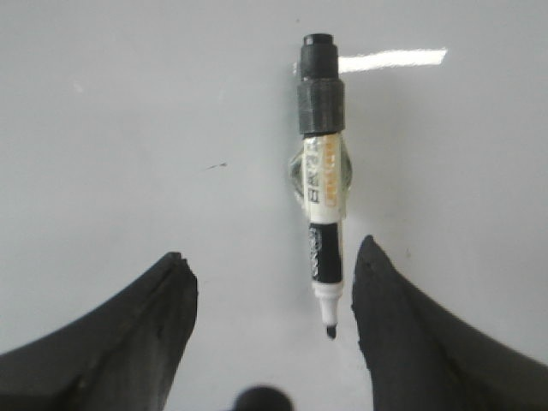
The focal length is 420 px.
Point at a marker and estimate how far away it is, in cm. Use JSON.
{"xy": [326, 171], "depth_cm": 17.6}
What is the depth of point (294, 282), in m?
0.215
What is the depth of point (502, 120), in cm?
20.0
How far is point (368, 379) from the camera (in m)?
0.231
